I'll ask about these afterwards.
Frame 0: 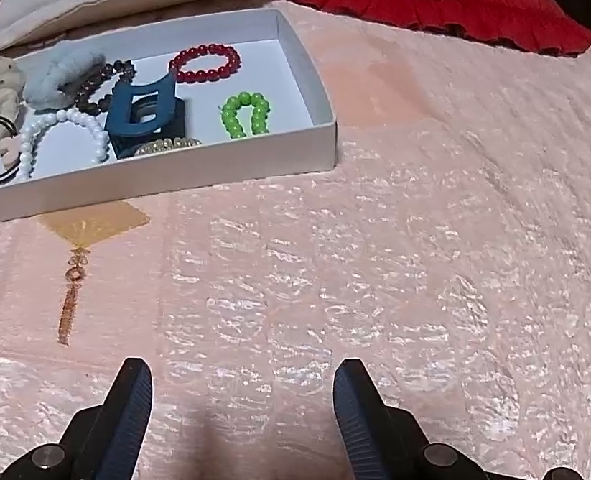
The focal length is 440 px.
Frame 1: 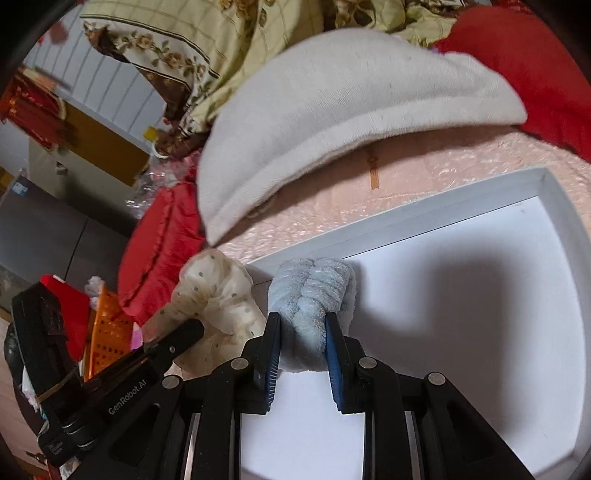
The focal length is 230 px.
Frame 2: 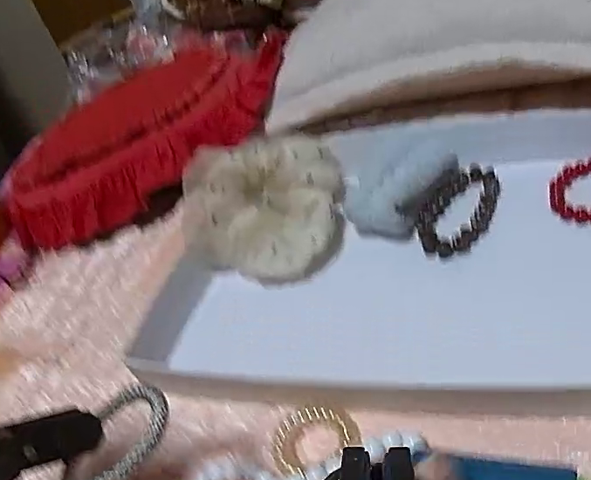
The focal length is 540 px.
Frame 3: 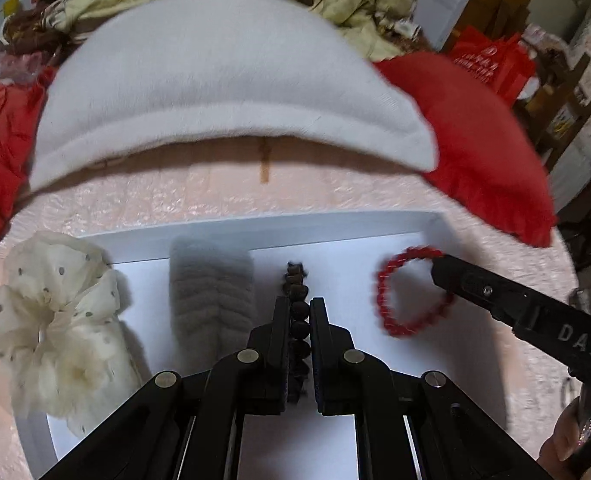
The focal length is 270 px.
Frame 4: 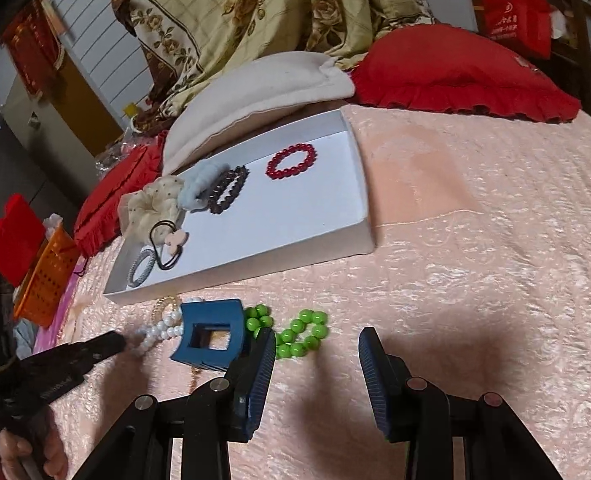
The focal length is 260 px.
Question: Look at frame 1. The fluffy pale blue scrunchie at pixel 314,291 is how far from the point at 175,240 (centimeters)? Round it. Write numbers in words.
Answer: twenty-three centimetres

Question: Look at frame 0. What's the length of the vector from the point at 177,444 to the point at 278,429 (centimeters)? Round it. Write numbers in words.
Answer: four centimetres

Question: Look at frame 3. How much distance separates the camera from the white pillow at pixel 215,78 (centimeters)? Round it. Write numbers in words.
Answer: sixteen centimetres

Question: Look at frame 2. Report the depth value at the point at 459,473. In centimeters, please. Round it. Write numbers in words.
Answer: seventeen centimetres

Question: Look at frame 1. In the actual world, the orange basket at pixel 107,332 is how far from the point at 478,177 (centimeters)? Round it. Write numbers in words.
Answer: seventy-four centimetres

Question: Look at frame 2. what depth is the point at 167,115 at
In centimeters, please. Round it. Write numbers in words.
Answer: forty-nine centimetres

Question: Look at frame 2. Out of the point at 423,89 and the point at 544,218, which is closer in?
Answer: the point at 544,218

